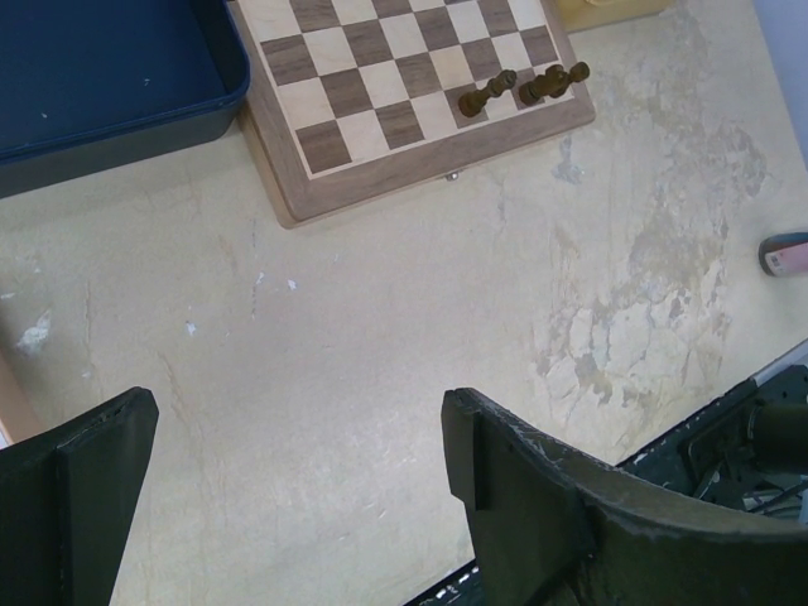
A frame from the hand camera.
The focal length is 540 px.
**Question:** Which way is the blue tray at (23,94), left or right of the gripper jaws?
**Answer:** Left, as far as I can tell.

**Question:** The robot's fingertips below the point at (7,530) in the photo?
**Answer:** No.

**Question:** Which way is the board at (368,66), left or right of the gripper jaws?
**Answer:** Right, as far as I can tell.

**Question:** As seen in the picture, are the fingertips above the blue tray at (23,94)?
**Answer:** No.

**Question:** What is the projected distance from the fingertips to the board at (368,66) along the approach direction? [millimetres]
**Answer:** Still 289 millimetres.

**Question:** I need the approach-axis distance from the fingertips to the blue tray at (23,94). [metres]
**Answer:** Around 0.217 metres forward.

